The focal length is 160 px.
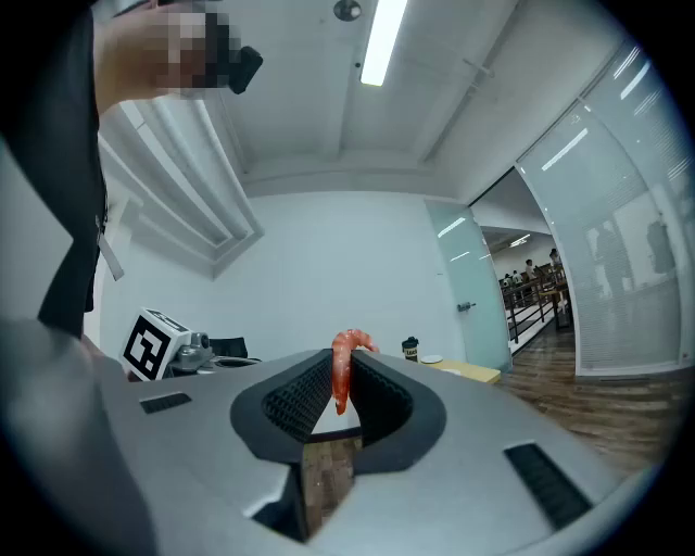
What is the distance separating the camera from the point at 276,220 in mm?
1575

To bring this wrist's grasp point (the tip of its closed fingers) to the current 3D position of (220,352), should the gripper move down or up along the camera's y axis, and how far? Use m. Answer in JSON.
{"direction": "down", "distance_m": 0.421}

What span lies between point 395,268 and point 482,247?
136.6 centimetres

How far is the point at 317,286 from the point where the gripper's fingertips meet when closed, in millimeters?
1365

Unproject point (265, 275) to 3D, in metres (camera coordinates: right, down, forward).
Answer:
(-0.730, 0.014, 1.410)

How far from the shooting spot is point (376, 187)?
2.136 metres

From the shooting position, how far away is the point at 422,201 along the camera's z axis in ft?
6.344

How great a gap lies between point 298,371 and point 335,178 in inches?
93.87

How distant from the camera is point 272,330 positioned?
4.219 ft

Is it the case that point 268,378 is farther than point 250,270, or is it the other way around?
point 250,270

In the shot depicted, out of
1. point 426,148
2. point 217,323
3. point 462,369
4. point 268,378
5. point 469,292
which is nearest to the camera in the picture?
point 268,378

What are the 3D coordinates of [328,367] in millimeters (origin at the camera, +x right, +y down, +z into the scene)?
(-11, 63, 100)

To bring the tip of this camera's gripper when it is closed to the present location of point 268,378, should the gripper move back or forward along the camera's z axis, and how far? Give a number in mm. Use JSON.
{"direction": "back", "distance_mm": 39}

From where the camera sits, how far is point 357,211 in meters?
1.736

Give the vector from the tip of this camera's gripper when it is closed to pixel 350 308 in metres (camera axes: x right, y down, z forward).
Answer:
(0.048, 0.259, 1.323)

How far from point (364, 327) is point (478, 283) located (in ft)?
4.762

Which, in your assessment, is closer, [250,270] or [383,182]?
[250,270]

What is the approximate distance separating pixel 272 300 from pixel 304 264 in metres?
0.435

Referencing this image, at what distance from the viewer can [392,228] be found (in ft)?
5.682

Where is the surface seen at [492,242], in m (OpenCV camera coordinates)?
(2.988, -0.632, 2.650)

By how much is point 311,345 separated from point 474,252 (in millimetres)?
2138

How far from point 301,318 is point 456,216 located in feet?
7.334

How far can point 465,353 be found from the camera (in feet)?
4.443

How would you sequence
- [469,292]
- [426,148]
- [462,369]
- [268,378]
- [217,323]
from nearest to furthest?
[268,378] < [462,369] < [217,323] < [469,292] < [426,148]

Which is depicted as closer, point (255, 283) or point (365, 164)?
point (255, 283)

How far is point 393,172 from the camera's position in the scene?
7.401 ft

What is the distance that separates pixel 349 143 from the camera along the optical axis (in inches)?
80.23
